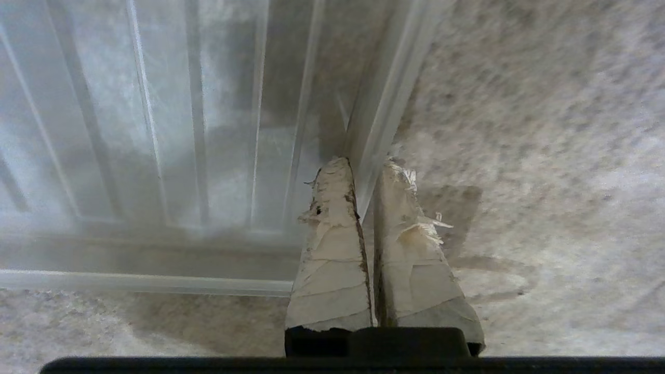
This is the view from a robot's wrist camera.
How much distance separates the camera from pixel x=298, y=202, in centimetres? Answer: Around 24.2 cm
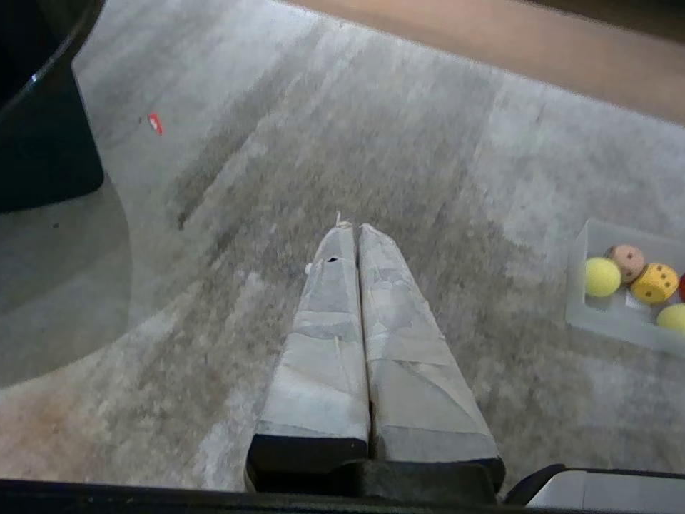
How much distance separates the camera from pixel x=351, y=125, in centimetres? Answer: Around 97.3 cm
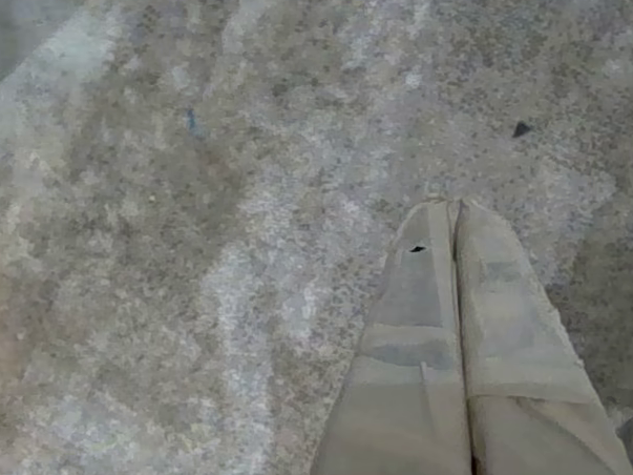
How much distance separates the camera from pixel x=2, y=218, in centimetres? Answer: Around 55.8 cm
